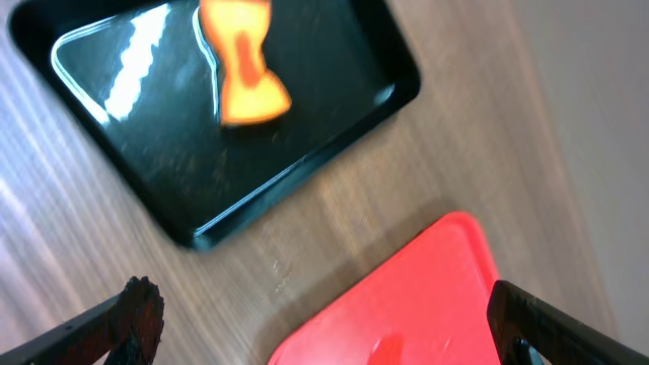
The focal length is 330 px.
Query: In which direction and by how much should the end effector translate sideways to align with the red tray at pixel (x=407, y=319)? Tell me briefly.
Result: Roughly 91mm to the right for the red tray at pixel (x=407, y=319).
Query: What's the sideways correction so the jaws line up with the black tray at pixel (x=208, y=172)? Tell me briefly.
Result: 95mm to the left to line up with the black tray at pixel (x=208, y=172).
Query: How far should the fingers shift up or down, in the wrist frame, to be in line with the red tray at pixel (x=407, y=319)? Tell me briefly.
Result: Shift 222mm down to line up.
